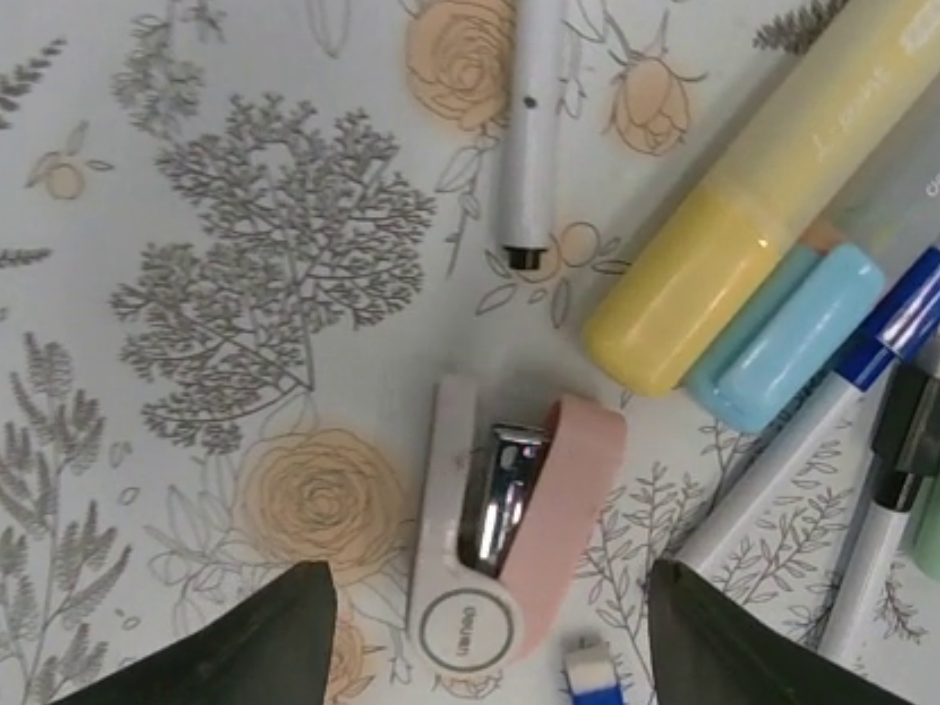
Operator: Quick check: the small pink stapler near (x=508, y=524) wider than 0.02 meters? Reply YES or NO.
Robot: YES
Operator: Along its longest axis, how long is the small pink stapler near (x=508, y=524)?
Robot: It comes to about 0.057 meters.
